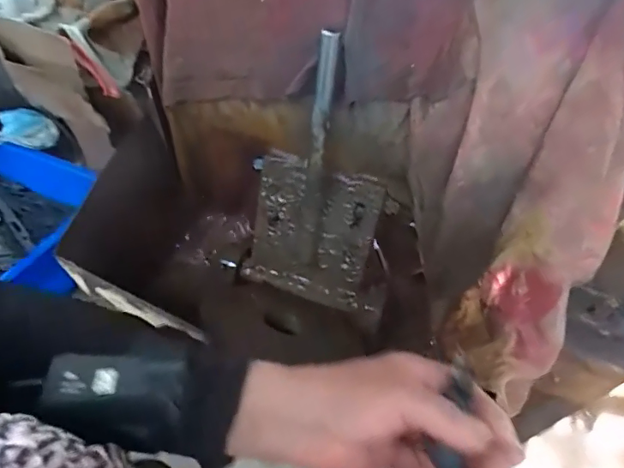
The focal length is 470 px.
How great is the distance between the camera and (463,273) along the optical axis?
542 mm

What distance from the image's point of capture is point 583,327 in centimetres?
63.1

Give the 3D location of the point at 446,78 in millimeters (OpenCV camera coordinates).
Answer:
(127, -147, 450)

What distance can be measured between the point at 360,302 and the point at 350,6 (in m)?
0.35

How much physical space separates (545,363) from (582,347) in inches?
8.43

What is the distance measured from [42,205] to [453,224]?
0.62 meters

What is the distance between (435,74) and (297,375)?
31.6cm

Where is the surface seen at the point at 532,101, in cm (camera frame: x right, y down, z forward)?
(20.4, -12.2, 43.9)

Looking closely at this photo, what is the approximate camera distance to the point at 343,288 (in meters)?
0.61

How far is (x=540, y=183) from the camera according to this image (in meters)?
0.45

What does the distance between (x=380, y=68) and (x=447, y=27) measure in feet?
0.23

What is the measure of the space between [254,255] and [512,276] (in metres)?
0.32

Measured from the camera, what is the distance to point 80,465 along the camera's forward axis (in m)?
0.20

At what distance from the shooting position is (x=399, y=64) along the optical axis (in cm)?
45.5

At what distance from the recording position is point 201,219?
0.75m

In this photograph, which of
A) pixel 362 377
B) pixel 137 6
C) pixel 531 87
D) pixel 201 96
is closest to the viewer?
pixel 362 377

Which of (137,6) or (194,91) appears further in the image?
(137,6)

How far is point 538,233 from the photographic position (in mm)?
439

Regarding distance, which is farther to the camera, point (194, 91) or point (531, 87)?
point (194, 91)

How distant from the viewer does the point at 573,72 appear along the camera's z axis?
0.42 metres

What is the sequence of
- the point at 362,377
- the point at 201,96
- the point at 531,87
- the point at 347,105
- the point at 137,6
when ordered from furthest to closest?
the point at 137,6
the point at 201,96
the point at 347,105
the point at 531,87
the point at 362,377

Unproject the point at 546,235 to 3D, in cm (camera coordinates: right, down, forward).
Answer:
(21.5, 0.1, 43.6)

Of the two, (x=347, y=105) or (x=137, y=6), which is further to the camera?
(x=137, y=6)
